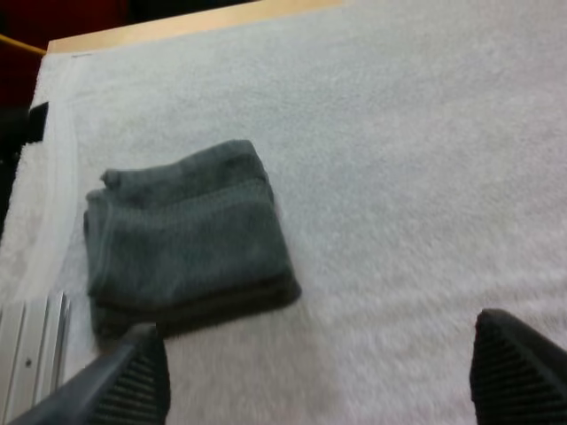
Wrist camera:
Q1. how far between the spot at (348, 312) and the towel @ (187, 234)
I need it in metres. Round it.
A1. 0.14 m

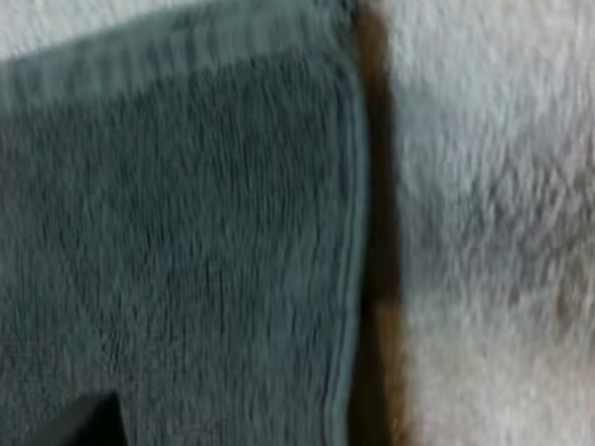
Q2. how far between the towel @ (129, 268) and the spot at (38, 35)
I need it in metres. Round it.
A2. 0.09 m

